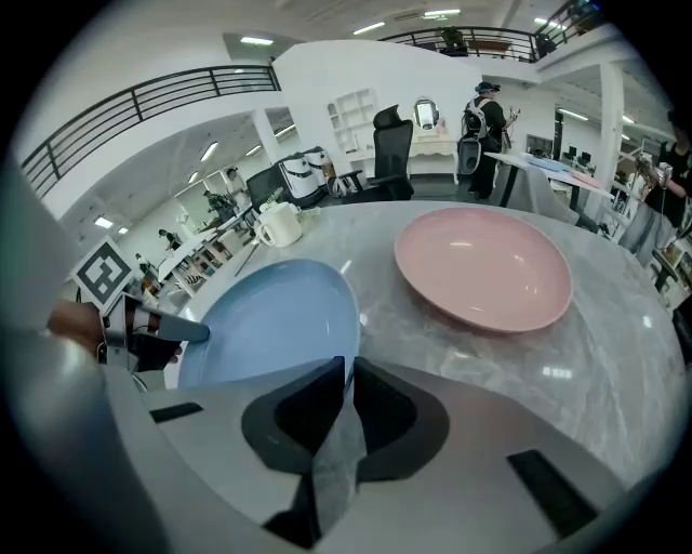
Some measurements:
[request] How far away does the spot at pixel (274, 154) sit from the point where this was shot? No need to be exact. Reply in plain English.
[reply] The spot at pixel (274, 154) sits about 287 centimetres away.
[request] Which of the spot at pixel (341, 158) or the spot at pixel (370, 269) is the shorter distance from the camera? Reply in plain English.
[reply] It looks like the spot at pixel (370, 269) is nearer.
[request] If you measured straight from the spot at pixel (273, 297) to the spot at pixel (433, 167) with a ruler, what would you get? No need to be exact. Reply in plain English.
[reply] Just about 358 centimetres.
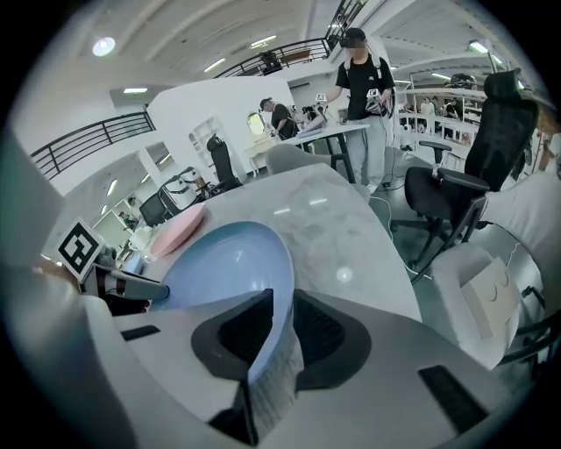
[request] How far away does the spot at pixel (389, 183) sit from the point where this was shot? No need to be exact. Reply in plain English.
[reply] The spot at pixel (389, 183) sits about 140 centimetres away.
[request] Which of the spot at pixel (252, 106) or the spot at pixel (348, 164) is the shorter distance from the camera? Reply in plain English.
[reply] It looks like the spot at pixel (348, 164) is nearer.
[request] If you measured straight from the spot at pixel (318, 176) to the spot at pixel (348, 164) with a ruler, what would you get? No need to be exact. Reply in plain English.
[reply] Just about 57 centimetres.
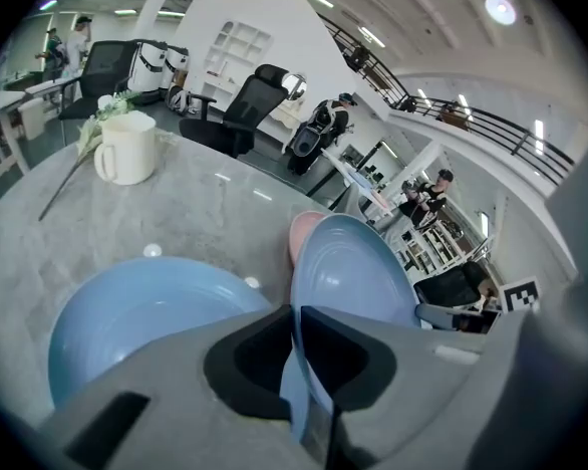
[request] How far away does the spot at pixel (176, 175) sit from the point where this was shot? No need to be exact. Reply in plain English.
[reply] The spot at pixel (176, 175) sits about 23 centimetres away.
[request] Which of the spot at pixel (354, 237) or the spot at pixel (222, 149) is the shorter distance from the camera? Reply in plain English.
[reply] It looks like the spot at pixel (354, 237) is nearer.
[request] If you measured straight from the spot at pixel (213, 146) to the spot at pixel (222, 149) with a ruler, what would you get? No need to be exact. Reply in plain English.
[reply] Just about 8 centimetres.
